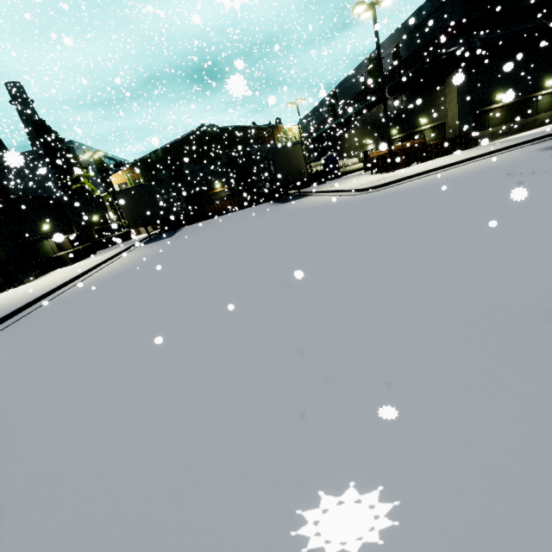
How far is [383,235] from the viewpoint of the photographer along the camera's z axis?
271 inches

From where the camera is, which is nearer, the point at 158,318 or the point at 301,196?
the point at 158,318

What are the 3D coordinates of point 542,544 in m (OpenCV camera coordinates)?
(1.30, 1.31, 1.35)

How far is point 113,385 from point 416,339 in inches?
153

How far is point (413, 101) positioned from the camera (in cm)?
2500

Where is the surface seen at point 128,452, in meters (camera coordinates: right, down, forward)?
(-1.38, 1.65, 2.58)

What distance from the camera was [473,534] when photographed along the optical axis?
1.45 metres

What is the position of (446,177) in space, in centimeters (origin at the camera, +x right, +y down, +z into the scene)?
(795, -461, 1288)

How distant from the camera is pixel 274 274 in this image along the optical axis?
6324 millimetres

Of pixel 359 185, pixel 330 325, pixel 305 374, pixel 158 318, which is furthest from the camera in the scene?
pixel 359 185

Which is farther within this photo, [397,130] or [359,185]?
[397,130]

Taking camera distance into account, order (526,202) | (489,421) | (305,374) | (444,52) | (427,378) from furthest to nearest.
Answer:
(444,52)
(526,202)
(305,374)
(427,378)
(489,421)

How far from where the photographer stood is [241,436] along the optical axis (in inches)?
94.9

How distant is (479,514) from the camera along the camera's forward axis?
4.98 ft

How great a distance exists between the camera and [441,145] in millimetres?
21938

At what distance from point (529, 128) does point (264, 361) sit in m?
31.3

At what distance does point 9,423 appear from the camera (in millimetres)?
3561

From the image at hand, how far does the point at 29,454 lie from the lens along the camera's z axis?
9.59 ft

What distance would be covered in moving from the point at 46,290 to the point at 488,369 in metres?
14.6

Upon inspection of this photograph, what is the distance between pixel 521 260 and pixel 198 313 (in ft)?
17.3

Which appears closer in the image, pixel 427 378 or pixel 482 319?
pixel 427 378

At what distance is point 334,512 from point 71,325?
27.1ft

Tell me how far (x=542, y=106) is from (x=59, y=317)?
34726 millimetres
